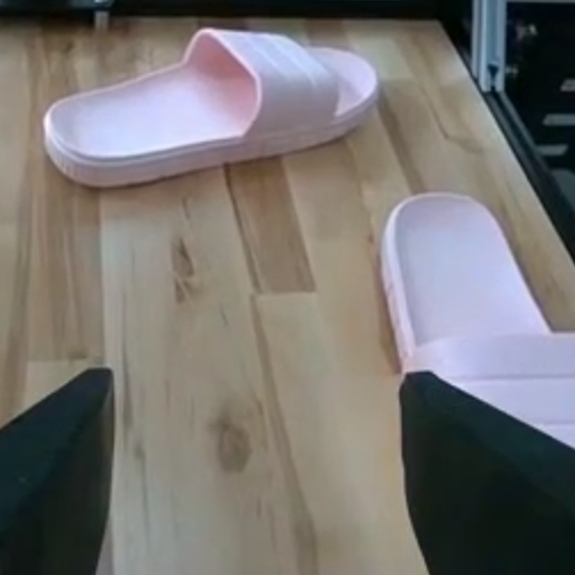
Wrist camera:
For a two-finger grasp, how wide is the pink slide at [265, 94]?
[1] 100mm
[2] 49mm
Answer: [1] 100mm
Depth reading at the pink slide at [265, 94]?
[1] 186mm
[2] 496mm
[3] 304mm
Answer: [2] 496mm
